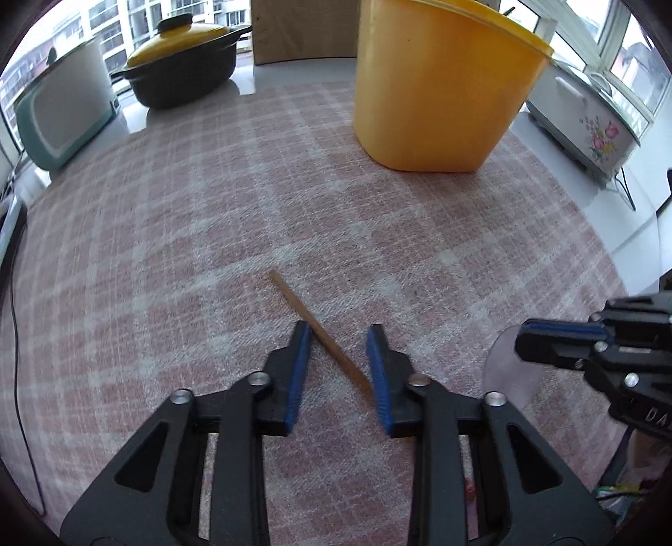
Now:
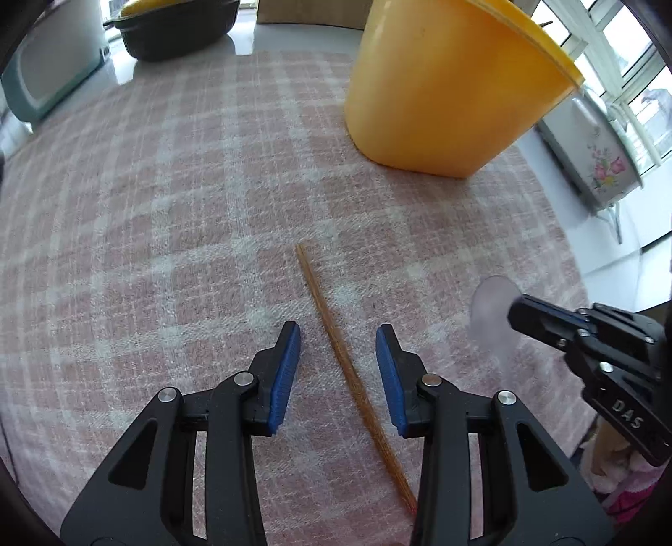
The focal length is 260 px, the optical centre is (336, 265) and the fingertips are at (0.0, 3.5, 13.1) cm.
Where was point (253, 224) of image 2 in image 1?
[291, 234]
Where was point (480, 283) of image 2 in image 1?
[509, 261]
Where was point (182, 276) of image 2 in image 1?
[228, 287]
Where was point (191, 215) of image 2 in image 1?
[231, 232]
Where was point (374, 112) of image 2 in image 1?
[381, 123]
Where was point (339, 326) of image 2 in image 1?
[386, 314]
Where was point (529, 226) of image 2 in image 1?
[543, 204]
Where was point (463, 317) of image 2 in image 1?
[499, 294]
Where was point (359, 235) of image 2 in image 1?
[390, 232]
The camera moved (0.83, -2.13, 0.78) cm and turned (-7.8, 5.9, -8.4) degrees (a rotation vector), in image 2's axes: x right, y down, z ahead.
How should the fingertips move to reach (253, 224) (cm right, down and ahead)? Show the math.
Same point in image 1: (291, 234)
Lens distortion: small
Corrected for the turn = (291, 234) rotated by (7.8, -5.9, 8.4) degrees = (269, 188)
Shift in y = 188 - 224 = -36 px
Pixels from centre = 188 - 265 = -77 px
Depth = (focal length * move down - pixels from centre * move ahead) / shift = (260 * (-2.13) - (-77) * 0.78) / (-36) = (-553.8 - (-60.06)) / (-36) = -493.74 / (-36) = 13.7 cm
Right of the camera ≈ -4.6 cm
Down from the camera ≈ -2.2 cm
Offset = (right, down, depth) - fingertips = (-4.6, -2.2, 13.7) - (0.0, 3.5, 13.1) = (-4.6, -5.7, 0.6) cm
Between the fingers? no
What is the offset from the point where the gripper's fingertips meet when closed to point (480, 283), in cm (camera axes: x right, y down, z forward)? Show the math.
Same point in image 1: (509, 261)
Lens distortion: noticeable, but triangulation still works here
Corrected for the turn = (509, 261) rotated by (7.8, -5.9, 8.4) degrees = (475, 249)
Shift in y = 249 - 283 = -34 px
Pixels from centre = 249 - 265 = -16 px
Depth = (focal length * move down - pixels from centre * move ahead) / shift = (260 * (-2.13) - (-16) * 0.78) / (-34) = (-553.8 - (-12.48)) / (-34) = -541.32 / (-34) = 15.9 cm
Right of the camera ≈ 9.9 cm
Down from the camera ≈ 1.3 cm
Offset = (right, down, depth) - fingertips = (9.9, 1.3, 15.9) - (0.0, 3.5, 13.1) = (9.9, -2.2, 2.8) cm
Between the fingers? no
